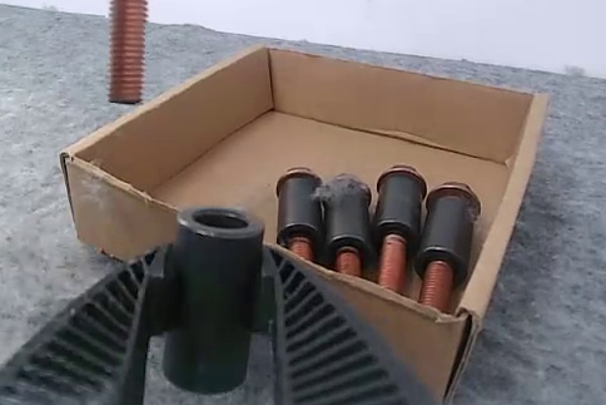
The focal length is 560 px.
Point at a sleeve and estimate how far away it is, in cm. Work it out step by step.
Pixel: (212, 319)
Edges: (204, 392), (222, 209)
Apparent span = √((222 − 204)² + (392 − 209)²) = 184 px
Real span ≈ 3.7 cm
Distance = focal length × real span ÷ apparent span = 560 × 3.7 ÷ 184 = 11.3 cm
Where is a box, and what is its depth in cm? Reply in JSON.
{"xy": [149, 124], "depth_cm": 24.2}
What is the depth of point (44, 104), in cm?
35.3
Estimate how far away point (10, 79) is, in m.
0.394
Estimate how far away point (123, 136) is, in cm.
22.8
